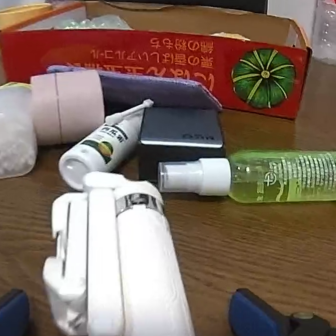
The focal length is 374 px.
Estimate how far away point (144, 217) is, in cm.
15.2
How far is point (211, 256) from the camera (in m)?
0.19
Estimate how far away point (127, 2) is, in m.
0.51
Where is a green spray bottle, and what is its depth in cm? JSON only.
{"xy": [271, 175], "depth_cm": 20.4}
